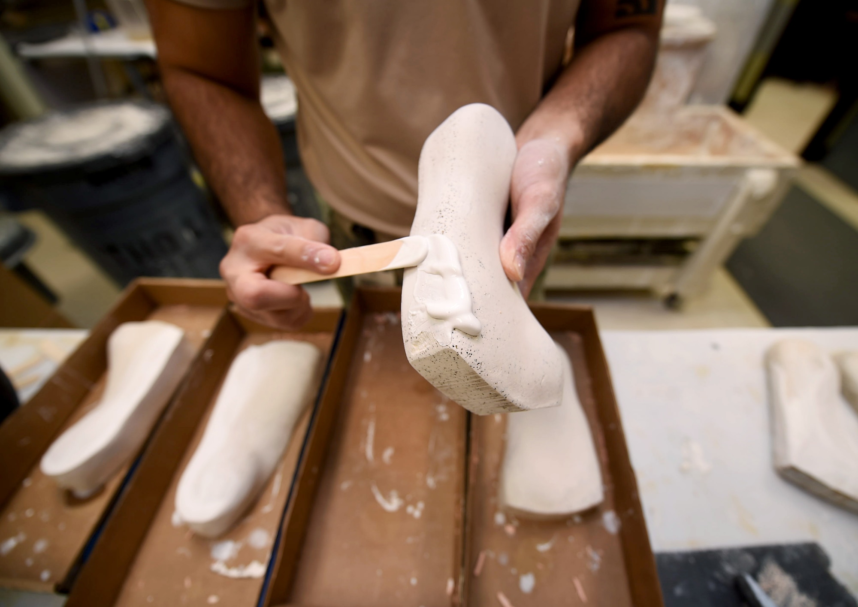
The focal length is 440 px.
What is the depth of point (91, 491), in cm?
48.6
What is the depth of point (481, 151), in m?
0.349
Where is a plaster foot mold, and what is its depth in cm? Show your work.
Position in the image: (471, 276)
Edge pixels: (453, 114), (489, 412)
Size in pixels = √((489 - 453)² + (412 - 114)²) = 300 px
Real size ≈ 21.6 cm
Distance = focal length × real size / size in pixels = 440 × 21.6 / 300 = 31.7 cm
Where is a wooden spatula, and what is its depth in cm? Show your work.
Position in the image: (362, 260)
Edge pixels: (273, 279), (427, 248)
Size in pixels = √((427 - 273)² + (279 - 248)²) = 157 px
Real size ≈ 11.7 cm
Distance = focal length × real size / size in pixels = 440 × 11.7 / 157 = 32.8 cm
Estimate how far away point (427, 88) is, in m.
0.392
